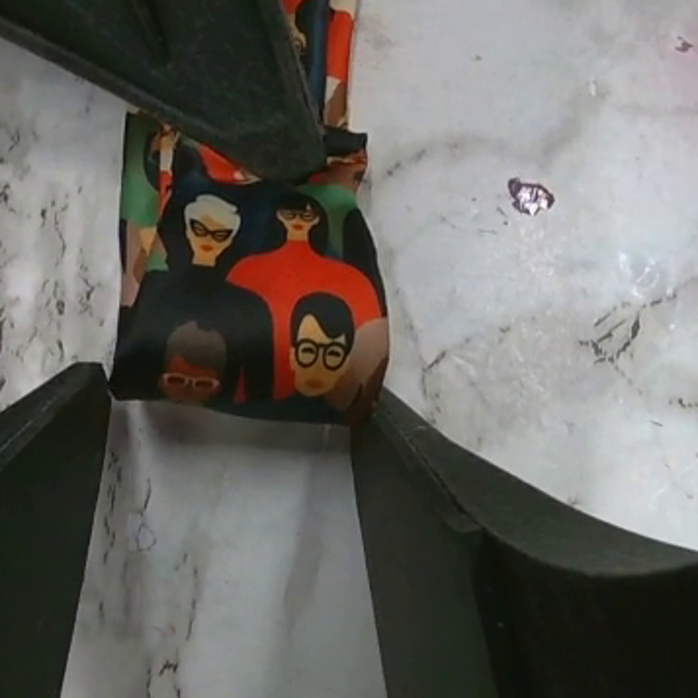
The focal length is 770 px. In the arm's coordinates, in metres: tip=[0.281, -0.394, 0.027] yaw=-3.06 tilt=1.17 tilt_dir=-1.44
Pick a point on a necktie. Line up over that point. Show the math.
Necktie: pixel (251, 305)
Spot straight below the gripper: (213, 401)
Offset right in the image ≈ 0.011 m
Offset up in the image ≈ 0.010 m
Image right, in the arm's axes = (cos(yaw), sin(yaw)) = (cos(-3.06), sin(-3.06)) = (-0.997, -0.082)
Image up, in the arm's axes = (-sin(yaw), cos(yaw)) = (0.082, -0.997)
Move = offset right * image right + offset up * image up = 0.011 * (-0.997, -0.082) + 0.010 * (0.082, -0.997) = (-0.010, -0.011) m
New position = tip + move = (0.281, -0.394) + (-0.010, -0.011) = (0.271, -0.405) m
Length of the move = sqrt((-0.010)^2 + (-0.011)^2) = 0.015 m
Lined up before the move (within 0.02 m)? 0.015 < 0.02, so yes
